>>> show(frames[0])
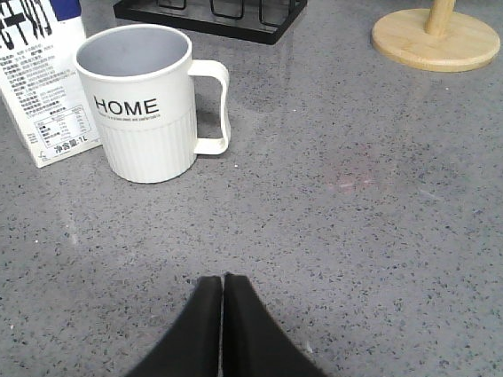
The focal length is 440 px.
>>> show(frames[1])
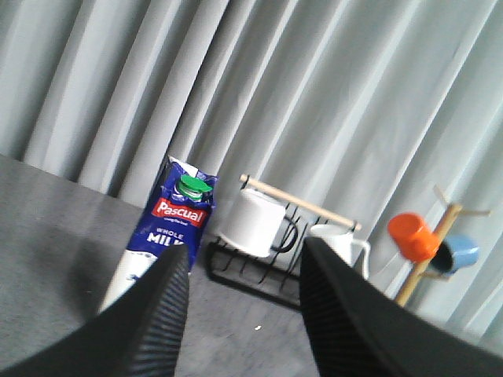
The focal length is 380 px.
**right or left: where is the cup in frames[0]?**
left

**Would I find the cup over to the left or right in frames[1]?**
right

